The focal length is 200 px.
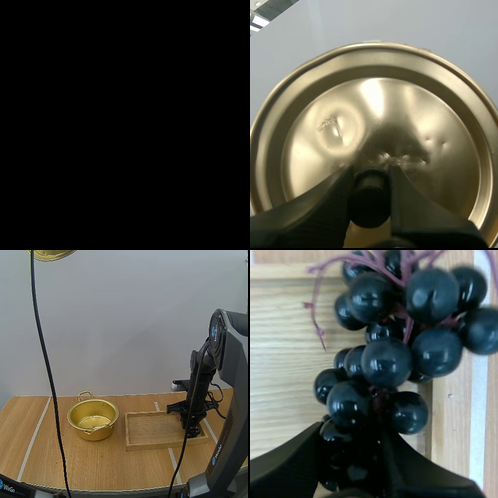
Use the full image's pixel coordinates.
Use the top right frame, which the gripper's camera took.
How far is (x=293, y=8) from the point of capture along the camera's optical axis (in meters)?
0.36

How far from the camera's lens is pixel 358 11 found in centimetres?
34.0

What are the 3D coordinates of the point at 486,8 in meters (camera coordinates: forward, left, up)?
(0.316, -0.187, 0.194)

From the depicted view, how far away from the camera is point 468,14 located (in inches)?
12.55

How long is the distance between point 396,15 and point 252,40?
26.2 centimetres

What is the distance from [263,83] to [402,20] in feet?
0.90

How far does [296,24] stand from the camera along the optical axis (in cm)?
36.4

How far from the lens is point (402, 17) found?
1.088 ft

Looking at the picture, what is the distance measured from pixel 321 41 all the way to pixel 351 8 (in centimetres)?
7.7

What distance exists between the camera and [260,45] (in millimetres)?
380

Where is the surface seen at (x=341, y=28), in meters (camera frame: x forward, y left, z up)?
(0.352, 0.055, 0.165)

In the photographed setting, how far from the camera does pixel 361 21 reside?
34.3 cm

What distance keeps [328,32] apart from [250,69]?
161 millimetres

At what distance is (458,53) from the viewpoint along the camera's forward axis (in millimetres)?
334
